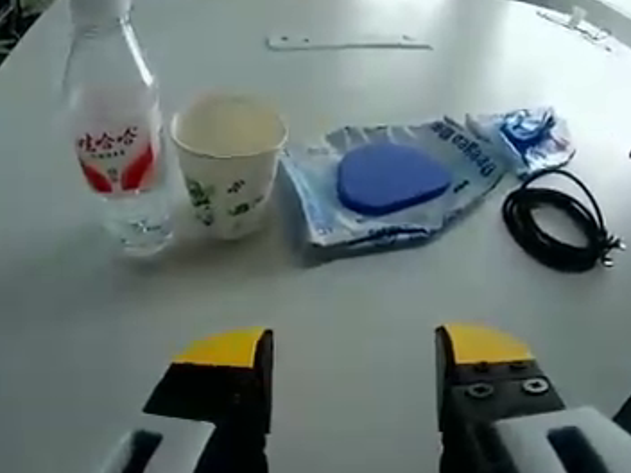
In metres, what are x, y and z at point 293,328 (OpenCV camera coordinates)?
(-0.014, 0.056, 0.224)

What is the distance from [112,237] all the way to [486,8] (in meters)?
1.22

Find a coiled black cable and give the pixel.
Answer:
(556, 219)

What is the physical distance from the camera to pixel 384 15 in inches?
26.73

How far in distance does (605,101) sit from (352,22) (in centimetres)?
54.3

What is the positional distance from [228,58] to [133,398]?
42.4 centimetres

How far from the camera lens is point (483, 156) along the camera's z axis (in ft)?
1.07

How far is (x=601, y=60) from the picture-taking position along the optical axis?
0.82m

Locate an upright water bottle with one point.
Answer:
(119, 124)

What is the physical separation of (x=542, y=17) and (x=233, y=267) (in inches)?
59.39

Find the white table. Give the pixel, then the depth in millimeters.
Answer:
[363, 276], 254 millimeters

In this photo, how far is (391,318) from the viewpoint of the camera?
9.20 inches

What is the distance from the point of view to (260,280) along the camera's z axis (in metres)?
0.24

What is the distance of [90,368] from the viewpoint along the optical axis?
0.605 feet

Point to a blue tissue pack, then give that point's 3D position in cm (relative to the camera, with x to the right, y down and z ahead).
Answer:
(533, 133), at (25.5, -11.3, 37.8)

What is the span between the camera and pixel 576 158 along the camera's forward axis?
0.39 m

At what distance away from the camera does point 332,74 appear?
452 mm

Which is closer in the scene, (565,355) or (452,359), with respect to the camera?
(452,359)

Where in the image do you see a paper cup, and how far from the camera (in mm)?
(226,163), 202 mm

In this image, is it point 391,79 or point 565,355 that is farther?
point 391,79

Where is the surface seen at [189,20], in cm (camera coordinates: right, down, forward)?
(-22.7, -35.5, 54.4)

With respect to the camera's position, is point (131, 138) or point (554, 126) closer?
point (131, 138)

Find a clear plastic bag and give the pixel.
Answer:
(389, 178)
